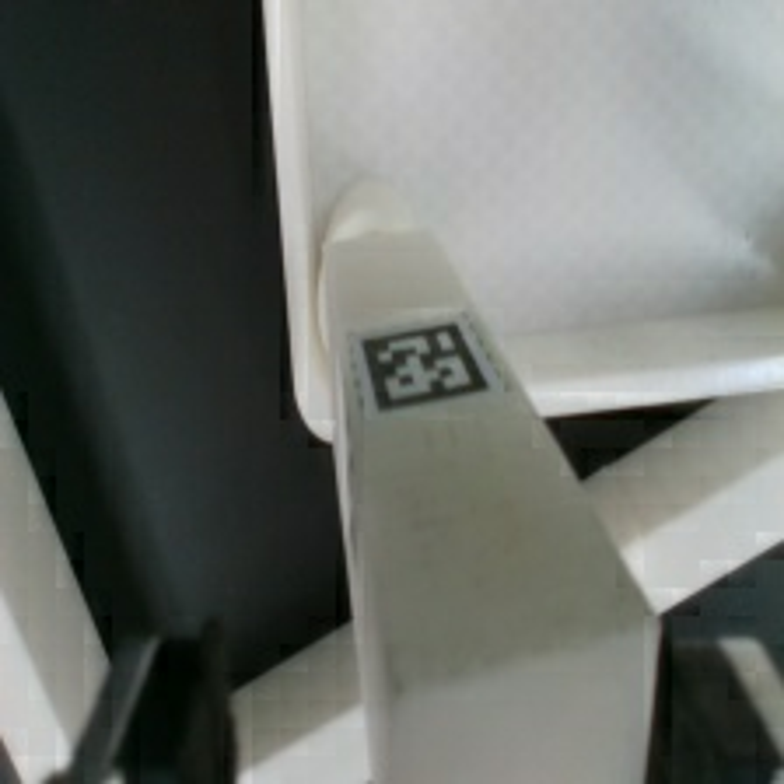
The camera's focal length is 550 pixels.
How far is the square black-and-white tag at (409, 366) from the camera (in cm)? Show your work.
Real span ≈ 2.3 cm
Opposite edges: (363, 375), (483, 352)
Apparent span = √((483 - 363)² + (375 - 352)²) = 122 px
Distance from the camera = focal length · real span / apparent span = 550 · 2.3 / 122 = 10.4 cm
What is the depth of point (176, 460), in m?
0.206
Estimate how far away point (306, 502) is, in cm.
21.3
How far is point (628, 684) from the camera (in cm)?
6.2
